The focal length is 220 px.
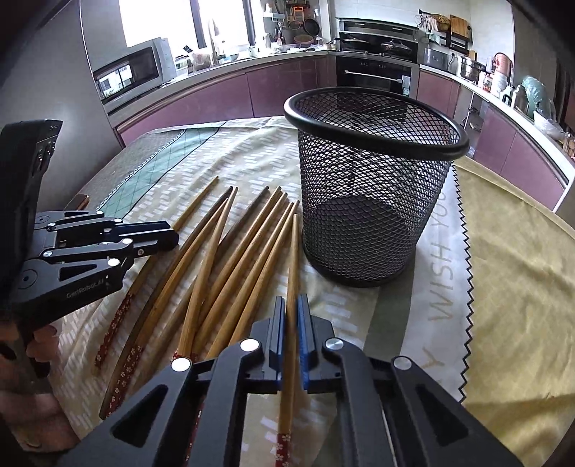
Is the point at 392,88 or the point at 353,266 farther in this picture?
the point at 392,88

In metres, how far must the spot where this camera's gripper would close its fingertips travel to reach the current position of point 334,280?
0.033

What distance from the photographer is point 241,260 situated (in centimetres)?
14.7

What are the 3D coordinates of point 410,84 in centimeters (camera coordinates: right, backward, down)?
(114.6, -140.5, -154.3)

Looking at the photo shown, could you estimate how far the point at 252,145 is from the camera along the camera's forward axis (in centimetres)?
25.5

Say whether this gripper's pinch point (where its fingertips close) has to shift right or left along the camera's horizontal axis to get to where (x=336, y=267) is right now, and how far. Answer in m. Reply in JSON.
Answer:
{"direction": "right", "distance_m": 0.027}

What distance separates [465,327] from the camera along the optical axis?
103 mm

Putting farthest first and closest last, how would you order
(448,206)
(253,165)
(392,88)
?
(392,88) → (253,165) → (448,206)

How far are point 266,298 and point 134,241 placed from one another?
107 millimetres

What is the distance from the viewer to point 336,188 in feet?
0.290

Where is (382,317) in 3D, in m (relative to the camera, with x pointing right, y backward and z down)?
(0.056, -0.119, 0.041)

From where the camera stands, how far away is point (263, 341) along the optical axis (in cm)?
8.3

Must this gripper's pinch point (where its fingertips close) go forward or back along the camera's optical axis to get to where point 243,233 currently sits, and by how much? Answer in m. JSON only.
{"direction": "forward", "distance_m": 0.039}

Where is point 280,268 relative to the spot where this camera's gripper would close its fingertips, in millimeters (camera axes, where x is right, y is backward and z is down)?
(-7, -16, -23)

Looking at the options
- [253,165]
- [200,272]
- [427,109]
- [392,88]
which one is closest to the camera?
[427,109]

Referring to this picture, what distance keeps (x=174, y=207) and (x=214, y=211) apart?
5.2 cm

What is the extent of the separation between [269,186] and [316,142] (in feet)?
0.421

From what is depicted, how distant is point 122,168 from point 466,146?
45.3 cm

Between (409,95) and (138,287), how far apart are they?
2.391 m

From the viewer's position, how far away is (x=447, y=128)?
80 mm

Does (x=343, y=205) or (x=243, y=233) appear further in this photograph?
(x=243, y=233)

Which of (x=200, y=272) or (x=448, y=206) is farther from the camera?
(x=448, y=206)

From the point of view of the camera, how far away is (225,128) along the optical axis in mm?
303

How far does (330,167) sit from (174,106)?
0.839m

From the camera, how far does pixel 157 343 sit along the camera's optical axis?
4.52 inches

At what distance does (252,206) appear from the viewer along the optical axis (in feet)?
0.600

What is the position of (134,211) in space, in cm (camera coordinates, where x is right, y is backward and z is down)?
(-17.9, -20.8, -4.4)
